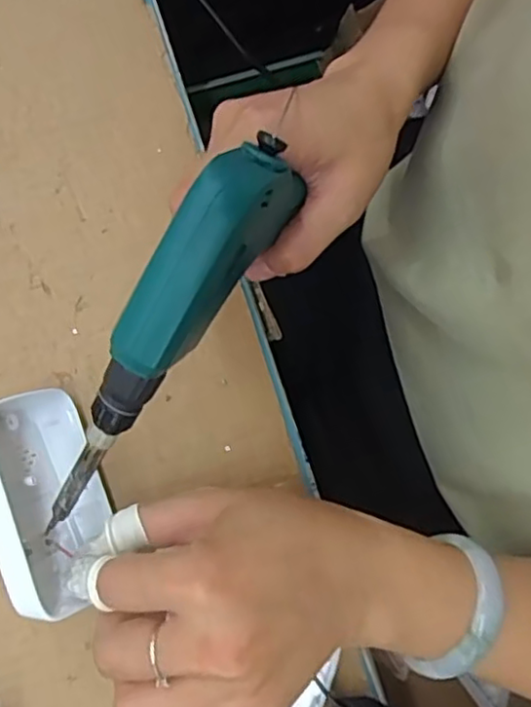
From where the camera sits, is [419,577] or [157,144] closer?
[419,577]

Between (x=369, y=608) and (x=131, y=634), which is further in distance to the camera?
(x=369, y=608)

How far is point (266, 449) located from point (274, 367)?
42 millimetres

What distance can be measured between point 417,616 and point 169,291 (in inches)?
6.69

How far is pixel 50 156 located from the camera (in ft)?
1.123

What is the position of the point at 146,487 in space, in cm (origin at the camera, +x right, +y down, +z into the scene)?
(-6.2, 6.6, 32.3)

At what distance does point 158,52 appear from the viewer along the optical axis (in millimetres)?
360

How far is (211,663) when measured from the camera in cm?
23.4

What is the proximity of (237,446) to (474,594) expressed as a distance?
121 mm

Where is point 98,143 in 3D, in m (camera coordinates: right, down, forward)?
(-0.096, -0.121, 0.348)

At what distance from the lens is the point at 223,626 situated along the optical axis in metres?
0.233

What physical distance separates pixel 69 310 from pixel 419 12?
0.246 meters

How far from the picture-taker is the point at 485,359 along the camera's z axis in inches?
12.26

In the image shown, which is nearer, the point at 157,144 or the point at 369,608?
the point at 369,608

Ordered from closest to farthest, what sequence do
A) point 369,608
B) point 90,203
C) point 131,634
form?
1. point 131,634
2. point 369,608
3. point 90,203

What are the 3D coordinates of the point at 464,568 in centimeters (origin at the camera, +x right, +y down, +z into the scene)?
(8.2, 9.1, 30.2)

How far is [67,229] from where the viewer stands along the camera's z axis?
0.338m

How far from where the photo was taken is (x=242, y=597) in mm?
238

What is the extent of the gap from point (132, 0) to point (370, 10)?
54.0 centimetres

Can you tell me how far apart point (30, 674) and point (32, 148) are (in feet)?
0.894

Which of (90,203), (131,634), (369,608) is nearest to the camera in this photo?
(131,634)

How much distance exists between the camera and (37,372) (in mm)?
324

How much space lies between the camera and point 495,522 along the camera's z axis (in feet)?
1.258
